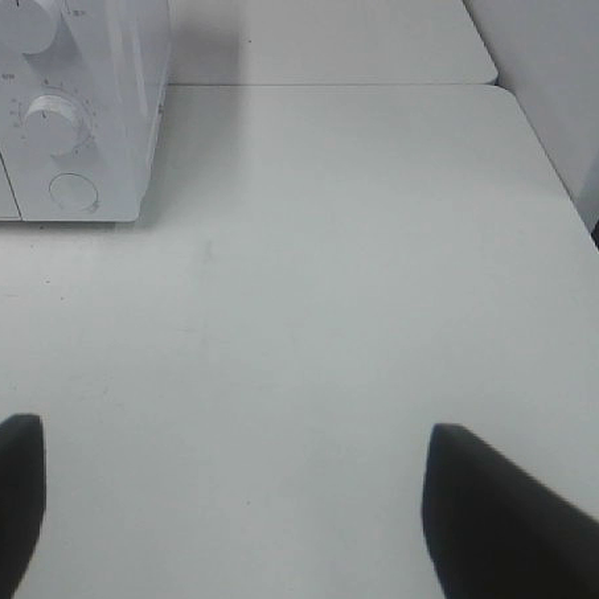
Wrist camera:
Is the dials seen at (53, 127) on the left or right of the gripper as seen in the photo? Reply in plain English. The dials seen at (53, 127)? left.
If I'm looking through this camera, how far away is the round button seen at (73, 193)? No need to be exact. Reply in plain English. Roughly 50cm.
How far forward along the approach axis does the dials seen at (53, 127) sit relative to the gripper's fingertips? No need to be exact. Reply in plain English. 35cm.
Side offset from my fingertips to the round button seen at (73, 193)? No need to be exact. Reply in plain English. Close to 12cm left.
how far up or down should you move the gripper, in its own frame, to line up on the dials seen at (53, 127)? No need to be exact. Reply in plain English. Offset is 2cm up.
